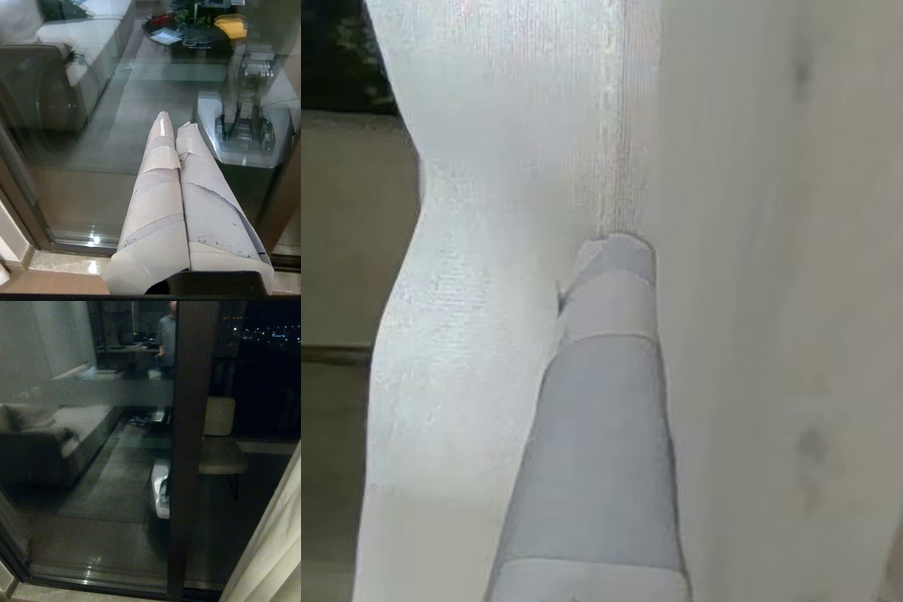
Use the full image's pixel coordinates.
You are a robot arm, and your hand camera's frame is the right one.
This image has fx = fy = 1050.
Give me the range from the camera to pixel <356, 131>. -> approximately 1.59 metres
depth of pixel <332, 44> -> approximately 1.73 metres
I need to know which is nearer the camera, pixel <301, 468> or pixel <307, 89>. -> pixel <301, 468>
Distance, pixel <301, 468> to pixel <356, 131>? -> approximately 0.51 metres
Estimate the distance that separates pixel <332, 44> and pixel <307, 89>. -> approximately 0.09 metres
